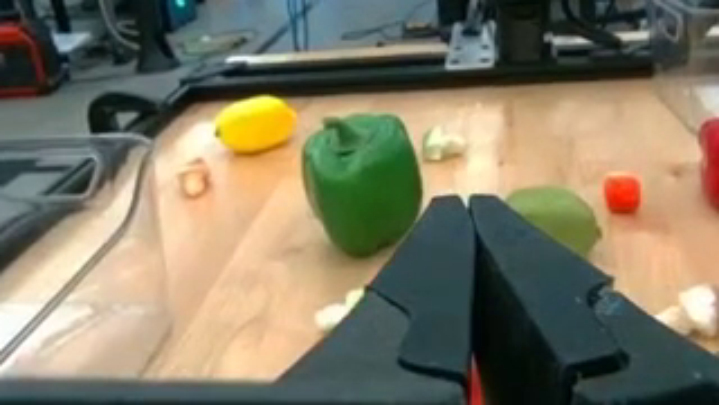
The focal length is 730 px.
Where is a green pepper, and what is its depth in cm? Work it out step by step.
Location: (358, 156)
Endpoints: (362, 115), (362, 255)
Size in the image = 255 − 115 = 140 px
Real size ≈ 8.8 cm
Depth = focal length × real size ÷ size in the image = 730 × 8.8 ÷ 140 = 45.9 cm
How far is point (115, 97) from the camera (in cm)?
74.2
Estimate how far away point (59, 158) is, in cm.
41.6
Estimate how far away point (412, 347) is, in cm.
6.4
